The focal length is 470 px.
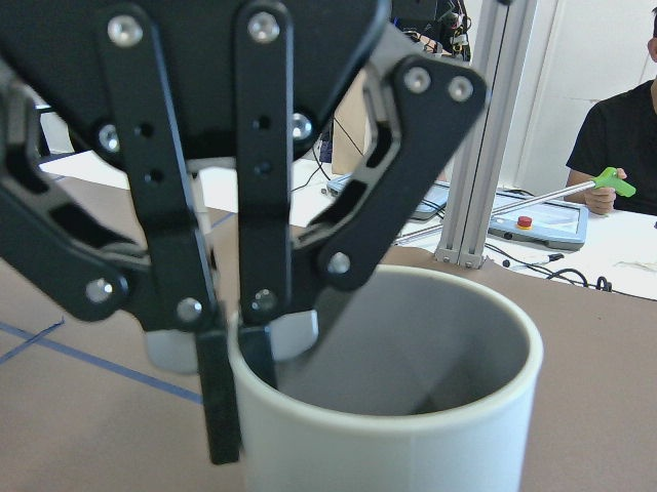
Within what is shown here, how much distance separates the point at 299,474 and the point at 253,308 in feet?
0.130

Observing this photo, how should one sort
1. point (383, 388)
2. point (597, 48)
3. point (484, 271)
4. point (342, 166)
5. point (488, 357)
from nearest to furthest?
point (488, 357)
point (383, 388)
point (484, 271)
point (342, 166)
point (597, 48)

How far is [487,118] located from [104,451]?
550mm

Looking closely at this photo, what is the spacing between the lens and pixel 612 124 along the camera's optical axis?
1422 mm

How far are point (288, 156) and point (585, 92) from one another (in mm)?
2512

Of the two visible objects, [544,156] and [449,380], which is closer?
[449,380]

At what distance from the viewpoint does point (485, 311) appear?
0.478 ft

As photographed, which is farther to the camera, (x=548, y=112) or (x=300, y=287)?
(x=548, y=112)

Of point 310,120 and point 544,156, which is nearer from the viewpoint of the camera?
point 310,120

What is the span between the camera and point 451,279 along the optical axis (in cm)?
15.0

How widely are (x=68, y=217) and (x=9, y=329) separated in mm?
517

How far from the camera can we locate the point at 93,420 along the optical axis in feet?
1.365

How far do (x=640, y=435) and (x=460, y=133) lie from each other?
1.503 feet

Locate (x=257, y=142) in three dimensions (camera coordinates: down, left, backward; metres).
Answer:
(-0.022, 0.016, -0.101)

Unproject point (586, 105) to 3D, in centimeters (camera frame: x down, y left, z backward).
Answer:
(-65.6, -120.7, -222.7)

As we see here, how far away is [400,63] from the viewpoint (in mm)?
106

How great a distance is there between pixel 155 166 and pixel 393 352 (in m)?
0.106

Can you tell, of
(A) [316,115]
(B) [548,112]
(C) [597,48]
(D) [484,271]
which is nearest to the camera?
(A) [316,115]

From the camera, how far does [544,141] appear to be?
2.350 metres

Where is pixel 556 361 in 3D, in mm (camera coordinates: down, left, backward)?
(129, -250, -523)

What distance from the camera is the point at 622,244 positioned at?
1036mm

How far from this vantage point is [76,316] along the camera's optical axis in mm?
111

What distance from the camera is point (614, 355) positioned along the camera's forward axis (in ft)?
1.764
